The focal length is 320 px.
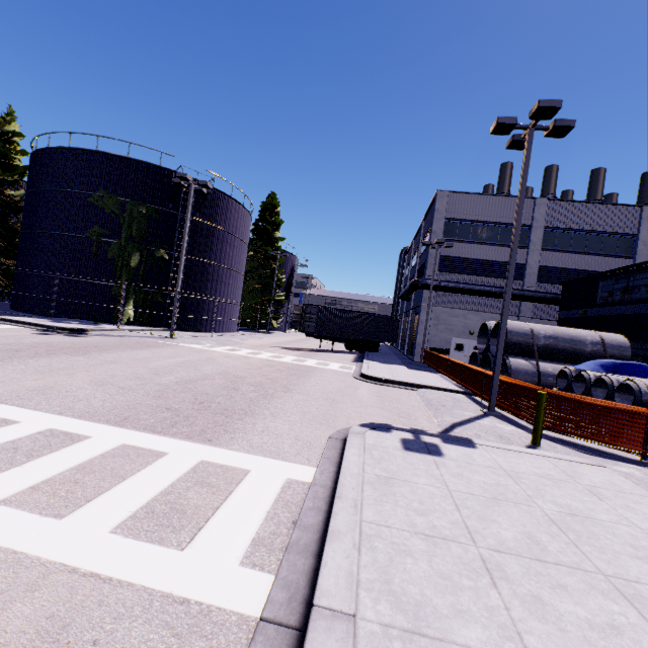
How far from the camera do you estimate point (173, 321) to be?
810 inches

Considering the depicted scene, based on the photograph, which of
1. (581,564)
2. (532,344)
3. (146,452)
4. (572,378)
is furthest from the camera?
(532,344)

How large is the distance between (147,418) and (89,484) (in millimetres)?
2598

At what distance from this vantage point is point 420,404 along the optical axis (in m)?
11.6

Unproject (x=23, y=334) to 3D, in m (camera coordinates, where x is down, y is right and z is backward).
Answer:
(0.49, -13.78, -14.88)

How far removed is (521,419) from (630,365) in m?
5.88

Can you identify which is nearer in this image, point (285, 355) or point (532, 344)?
point (532, 344)

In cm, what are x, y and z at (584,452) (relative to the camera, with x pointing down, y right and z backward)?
(321, 653, -812)

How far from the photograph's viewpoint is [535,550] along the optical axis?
3.58m

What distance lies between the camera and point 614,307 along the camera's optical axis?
18.9m

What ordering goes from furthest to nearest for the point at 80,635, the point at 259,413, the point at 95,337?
the point at 95,337, the point at 259,413, the point at 80,635

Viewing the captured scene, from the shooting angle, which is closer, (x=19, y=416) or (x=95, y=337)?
(x=19, y=416)

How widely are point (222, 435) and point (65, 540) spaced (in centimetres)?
316

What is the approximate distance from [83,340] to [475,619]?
59.7 feet

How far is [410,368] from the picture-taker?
22.6 meters

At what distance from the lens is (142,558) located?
306 centimetres

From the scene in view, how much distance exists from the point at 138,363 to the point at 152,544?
33.0ft

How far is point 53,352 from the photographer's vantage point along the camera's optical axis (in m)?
11.8

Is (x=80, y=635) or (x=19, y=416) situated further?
(x=19, y=416)

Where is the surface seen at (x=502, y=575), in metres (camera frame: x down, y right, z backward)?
(2.42, 1.72, -3.12)

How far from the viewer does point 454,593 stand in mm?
2809

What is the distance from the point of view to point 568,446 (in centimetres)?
846

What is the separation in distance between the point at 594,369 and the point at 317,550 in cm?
1407
